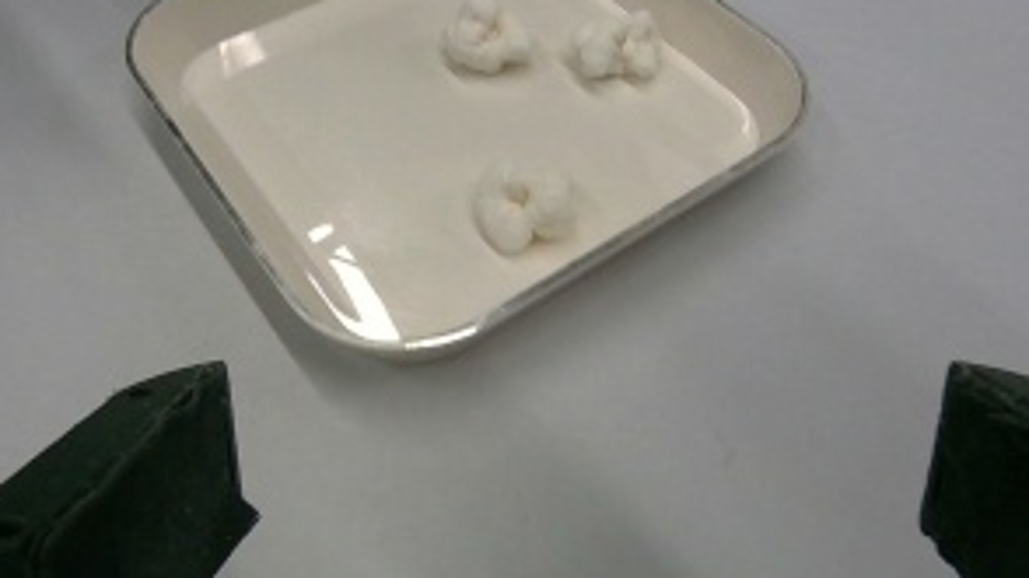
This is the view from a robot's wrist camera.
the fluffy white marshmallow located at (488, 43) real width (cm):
2.1
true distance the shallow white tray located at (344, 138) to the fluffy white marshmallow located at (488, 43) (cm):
5.0
